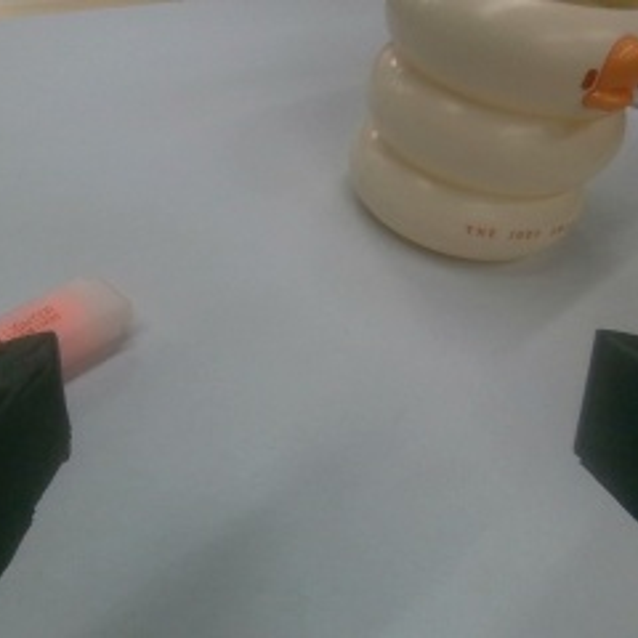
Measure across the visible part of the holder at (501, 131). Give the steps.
True size: about 9.8 cm
Edge pixels: (360, 130), (626, 130)
Apparent size = 626 - 360 = 266 px
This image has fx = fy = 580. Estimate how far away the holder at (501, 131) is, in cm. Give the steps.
Depth = focal length * true size / apparent size = 580 * 9.8 / 266 = 21.4 cm
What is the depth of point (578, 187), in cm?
22.5
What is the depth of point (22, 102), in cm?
28.8
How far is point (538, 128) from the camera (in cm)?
19.4
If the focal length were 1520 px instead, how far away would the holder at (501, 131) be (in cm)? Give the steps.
Depth = focal length * true size / apparent size = 1520 * 9.8 / 266 = 56.0 cm
